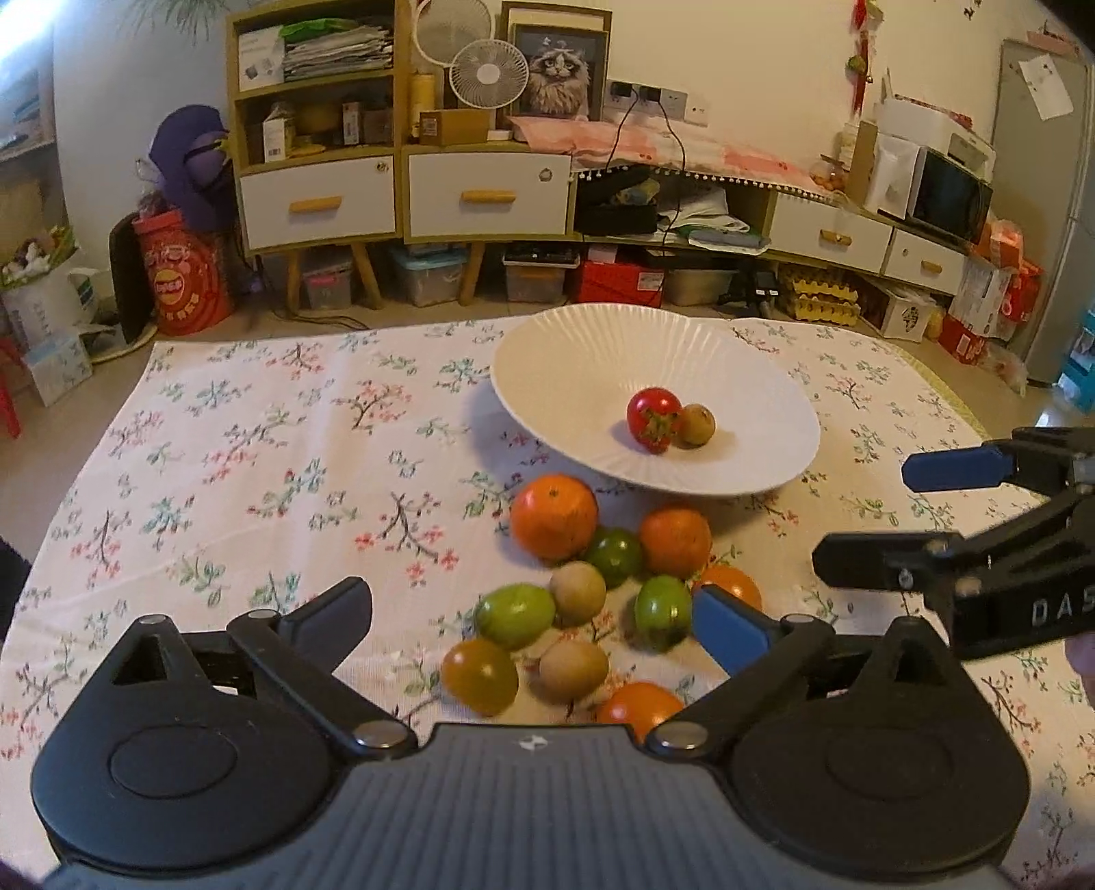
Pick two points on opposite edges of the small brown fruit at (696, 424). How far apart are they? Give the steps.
True size ≈ 2.9 cm
Edges: (691, 448), (701, 404)
Size in the image = √((701 - 691)² + (448 - 404)²) = 45 px
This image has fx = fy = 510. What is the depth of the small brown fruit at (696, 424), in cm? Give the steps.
Depth = focal length · true size / size in the image = 510 · 2.9 / 45 = 32.9 cm
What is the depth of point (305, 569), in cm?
23.6
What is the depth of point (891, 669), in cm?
6.7
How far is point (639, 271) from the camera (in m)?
1.21
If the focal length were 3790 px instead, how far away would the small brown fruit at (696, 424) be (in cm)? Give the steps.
Depth = focal length · true size / size in the image = 3790 · 2.9 / 45 = 244.2 cm
